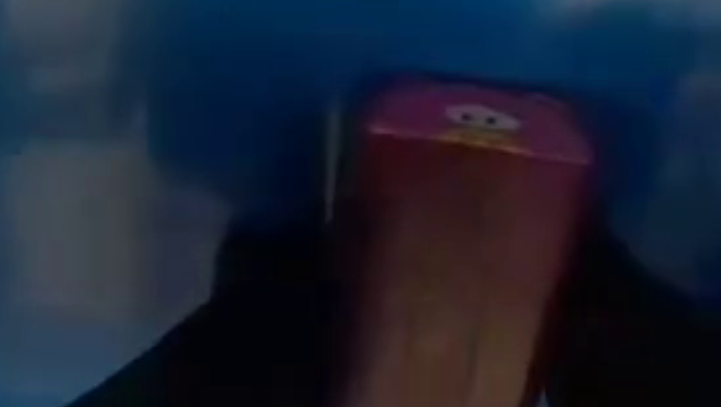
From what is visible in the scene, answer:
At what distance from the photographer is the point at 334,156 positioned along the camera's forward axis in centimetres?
9.5

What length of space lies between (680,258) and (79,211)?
0.226 feet

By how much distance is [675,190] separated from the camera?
9.7 centimetres

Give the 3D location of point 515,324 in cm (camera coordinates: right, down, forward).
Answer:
(1.6, 1.2, 8.9)

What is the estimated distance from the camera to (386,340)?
90mm

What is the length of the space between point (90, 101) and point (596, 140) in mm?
56

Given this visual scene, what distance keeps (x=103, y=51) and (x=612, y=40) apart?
0.179ft

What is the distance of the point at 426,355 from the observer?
0.091 metres

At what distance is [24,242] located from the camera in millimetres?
99

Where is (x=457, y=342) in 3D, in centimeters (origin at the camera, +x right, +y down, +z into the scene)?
(1.0, 1.4, 9.0)

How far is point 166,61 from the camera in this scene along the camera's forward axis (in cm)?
9.0

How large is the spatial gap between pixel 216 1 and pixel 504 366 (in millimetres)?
49

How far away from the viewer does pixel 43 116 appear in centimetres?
9.2

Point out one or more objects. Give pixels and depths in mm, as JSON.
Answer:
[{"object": "purple block", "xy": [433, 337], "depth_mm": 90}]

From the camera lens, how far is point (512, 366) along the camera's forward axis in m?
0.091
